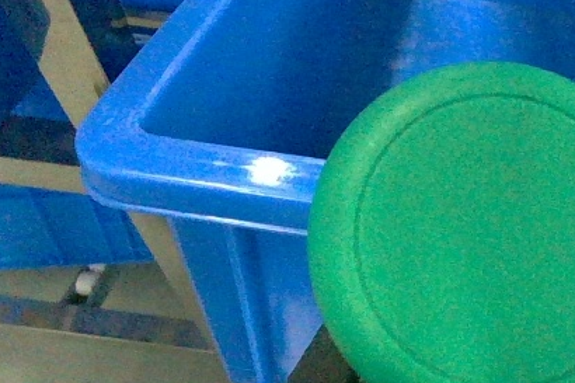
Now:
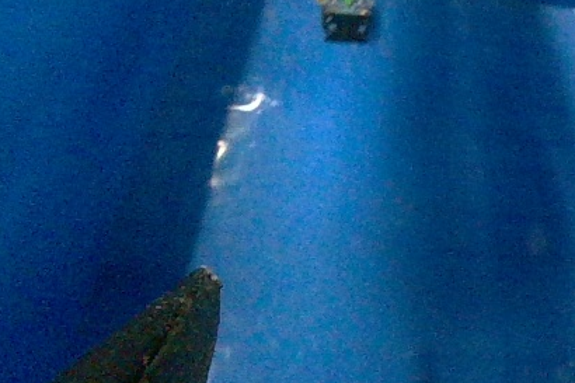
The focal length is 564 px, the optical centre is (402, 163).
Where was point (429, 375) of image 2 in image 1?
hidden
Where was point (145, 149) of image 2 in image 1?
[336, 90]
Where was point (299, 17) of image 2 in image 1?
[437, 20]
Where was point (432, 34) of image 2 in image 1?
[540, 38]
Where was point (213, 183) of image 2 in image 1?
hidden
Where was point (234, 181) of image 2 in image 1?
hidden
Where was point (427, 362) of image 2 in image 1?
hidden
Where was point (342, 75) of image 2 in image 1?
[474, 58]
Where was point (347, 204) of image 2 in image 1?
hidden
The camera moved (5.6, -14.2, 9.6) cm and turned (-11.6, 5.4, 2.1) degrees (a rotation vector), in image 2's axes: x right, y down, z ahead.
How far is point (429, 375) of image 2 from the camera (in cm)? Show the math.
Same point in image 1: hidden, so can't triangulate
Estimated depth ~ 29.4 cm
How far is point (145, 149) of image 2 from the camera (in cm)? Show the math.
Same point in image 1: (336, 90)
Lens distortion: small
Corrected for the turn = (336, 90) rotated by (11.6, -5.4, -2.1) degrees = (272, -30)
Parallax in y = -30 - 149 = -179 px
Pixels from centre = -30 - 163 = -193 px
Depth = (focal length * move down - pixels from centre * move ahead) / parallax = (564 * (-14.2) - (-193) * 9.6) / (-179) = (-8008.8 - (-1852.8)) / (-179) = -6156 / (-179) = 34.4 cm
